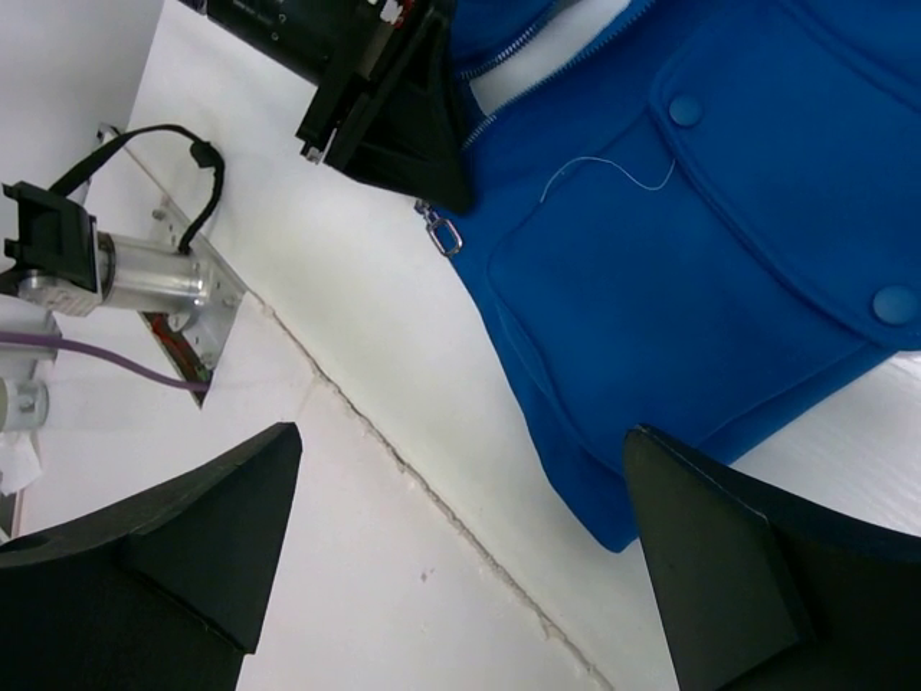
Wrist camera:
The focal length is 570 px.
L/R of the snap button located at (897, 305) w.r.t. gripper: Right
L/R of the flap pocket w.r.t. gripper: Right
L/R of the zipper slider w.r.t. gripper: Left
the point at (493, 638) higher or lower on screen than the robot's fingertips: Lower
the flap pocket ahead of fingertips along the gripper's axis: 135 millimeters
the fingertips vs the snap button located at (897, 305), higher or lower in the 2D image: Lower
